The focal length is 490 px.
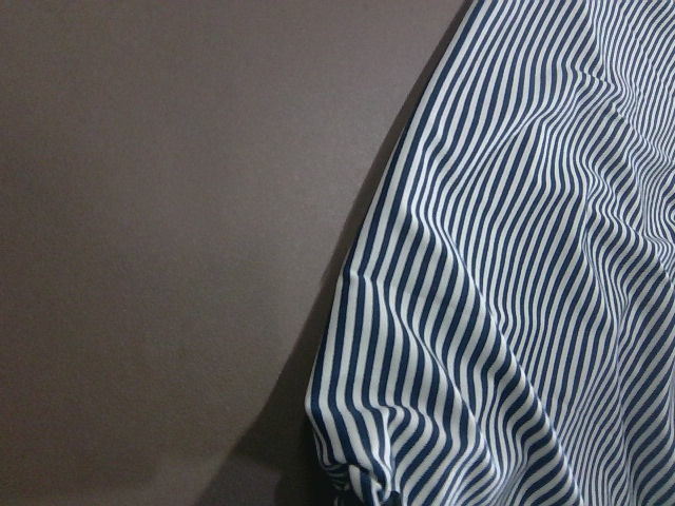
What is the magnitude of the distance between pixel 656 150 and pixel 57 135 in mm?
345

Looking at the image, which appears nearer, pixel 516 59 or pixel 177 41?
pixel 177 41

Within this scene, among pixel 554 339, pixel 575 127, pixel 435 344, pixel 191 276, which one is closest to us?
pixel 191 276

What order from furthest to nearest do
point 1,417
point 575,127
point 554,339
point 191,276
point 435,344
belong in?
1. point 575,127
2. point 554,339
3. point 435,344
4. point 191,276
5. point 1,417

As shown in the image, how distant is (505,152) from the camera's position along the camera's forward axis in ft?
0.792

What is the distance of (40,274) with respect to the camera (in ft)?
0.457

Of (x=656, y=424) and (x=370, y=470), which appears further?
(x=656, y=424)

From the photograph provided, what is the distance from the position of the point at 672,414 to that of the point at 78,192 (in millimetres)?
325

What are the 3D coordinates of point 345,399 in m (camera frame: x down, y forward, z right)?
(0.052, 0.178, 0.003)

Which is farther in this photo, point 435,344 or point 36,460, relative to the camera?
point 435,344

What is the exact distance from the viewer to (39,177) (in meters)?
0.141

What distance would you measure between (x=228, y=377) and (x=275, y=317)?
26 mm

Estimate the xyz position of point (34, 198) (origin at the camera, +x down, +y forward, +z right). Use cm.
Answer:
(-1.6, 14.0, -8.7)

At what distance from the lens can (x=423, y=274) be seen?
0.645 feet

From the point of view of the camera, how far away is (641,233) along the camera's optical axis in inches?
11.78

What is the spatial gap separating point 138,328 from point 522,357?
0.169 m

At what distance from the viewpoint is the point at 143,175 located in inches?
6.17

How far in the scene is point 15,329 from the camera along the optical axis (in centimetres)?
13.5

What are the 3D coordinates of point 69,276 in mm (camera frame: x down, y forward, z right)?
(6, 143, -78)

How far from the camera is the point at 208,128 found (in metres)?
0.169

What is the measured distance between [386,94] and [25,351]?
16.4cm

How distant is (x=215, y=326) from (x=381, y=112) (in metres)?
0.113

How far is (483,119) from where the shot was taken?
0.235m
